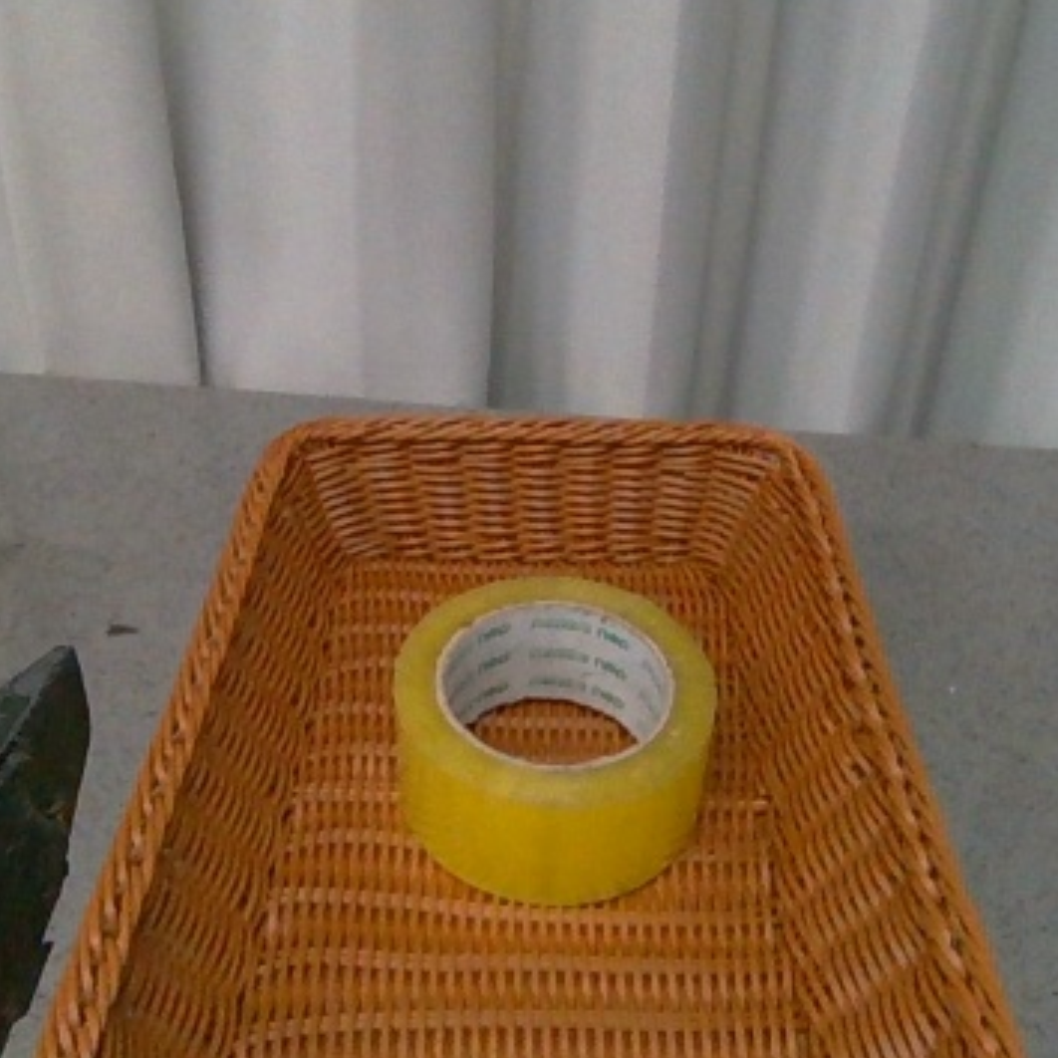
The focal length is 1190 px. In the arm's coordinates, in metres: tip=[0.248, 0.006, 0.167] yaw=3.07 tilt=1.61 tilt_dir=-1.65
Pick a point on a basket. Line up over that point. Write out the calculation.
Basket: at (276, 951)
Going straight down, the gripper lands: below the image
Error right in the image ≈ -0.072 m
Error up in the image ≈ 0.176 m
Image right, in the arm's axes = (cos(yaw), sin(yaw)) = (cos(3.07), sin(3.07)) = (-0.997, 0.072)
Image up, in the arm's axes = (-sin(yaw), cos(yaw)) = (-0.072, -0.997)
Move = error right × image right + error up × image up = -0.072 × (-0.997, 0.072) + 0.176 × (-0.072, -0.997) = (0.059, -0.181) m
Target = tip + move = (0.248, 0.006) + (0.059, -0.181) = (0.307, -0.175) m
Distance to move = √(0.059² + (-0.181)²) = 0.190 m
Lined up before moving (within 0.02 m)? 0.190 ≥ 0.02, so no
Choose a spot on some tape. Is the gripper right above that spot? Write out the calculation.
Tape: at (536, 832)
Going straight down, the gripper lands: below the image
Error right in the image ≈ 0.011 m
Error up in the image ≈ 0.192 m
Image right, in the arm's axes = (cos(yaw), sin(yaw)) = (cos(3.07), sin(3.07)) = (-0.997, 0.072)
Image up, in the arm's axes = (-sin(yaw), cos(yaw)) = (-0.072, -0.997)
Move = error right × image right + error up × image up = 0.011 × (-0.997, 0.072) + 0.192 × (-0.072, -0.997) = (-0.025, -0.191) m
Target = tip + move = (0.248, 0.006) + (-0.025, -0.191) = (0.223, -0.185) m
Distance to move = √((-0.025)² + (-0.191)²) = 0.193 m
Lined up (within 0.02 m)? 0.193 ≥ 0.02, so no
